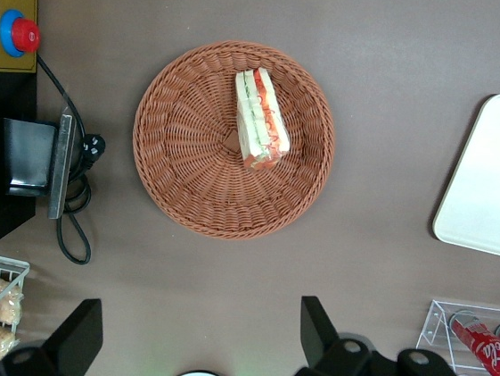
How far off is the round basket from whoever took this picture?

approx. 54.8 cm

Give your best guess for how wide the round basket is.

approx. 28.8 cm

